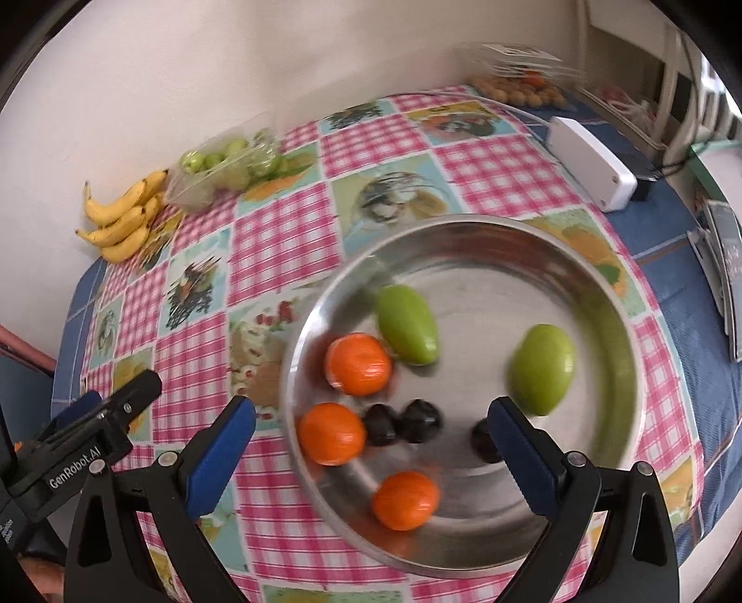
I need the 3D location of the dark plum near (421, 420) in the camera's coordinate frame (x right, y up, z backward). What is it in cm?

(3.0, -5.8, -15.4)

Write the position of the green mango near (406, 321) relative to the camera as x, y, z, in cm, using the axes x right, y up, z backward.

(2.2, -0.2, -17.0)

